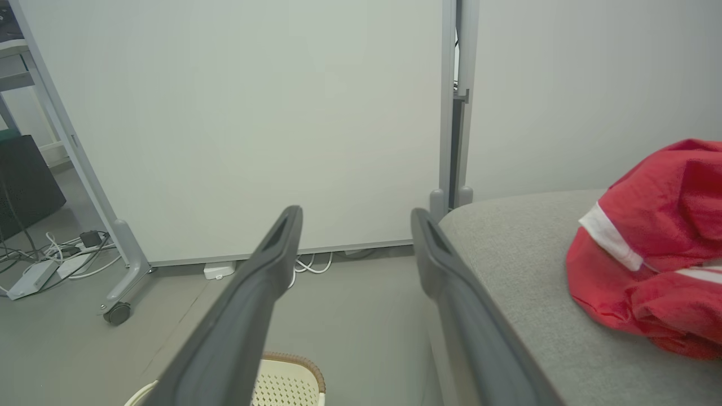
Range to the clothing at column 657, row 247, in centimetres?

Around 21 cm.

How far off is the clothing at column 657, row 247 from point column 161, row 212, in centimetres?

Around 102 cm.

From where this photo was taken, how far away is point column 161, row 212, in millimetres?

Around 803 mm.

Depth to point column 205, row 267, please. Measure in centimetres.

About 91 cm.

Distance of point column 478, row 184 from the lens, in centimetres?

77 cm or so.

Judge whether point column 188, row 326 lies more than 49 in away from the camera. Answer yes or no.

no

